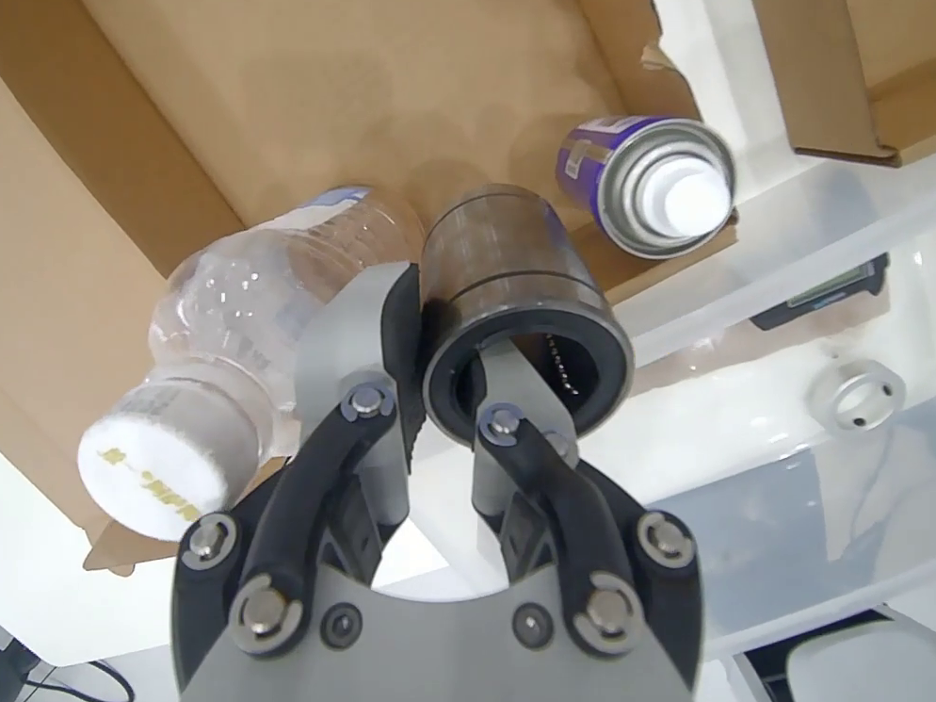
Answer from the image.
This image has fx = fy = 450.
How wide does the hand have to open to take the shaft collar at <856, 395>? 5.4 cm
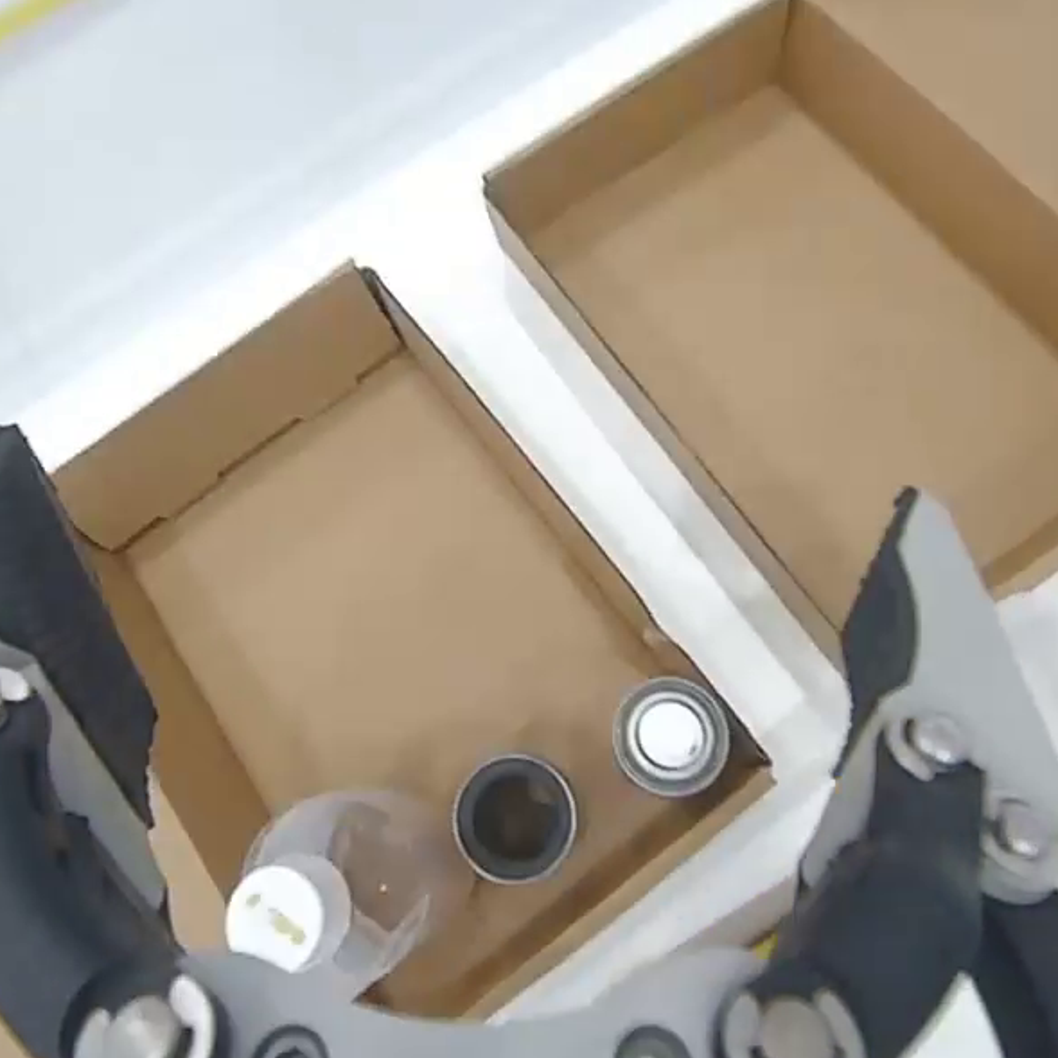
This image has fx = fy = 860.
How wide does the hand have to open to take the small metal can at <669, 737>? 4.4 cm
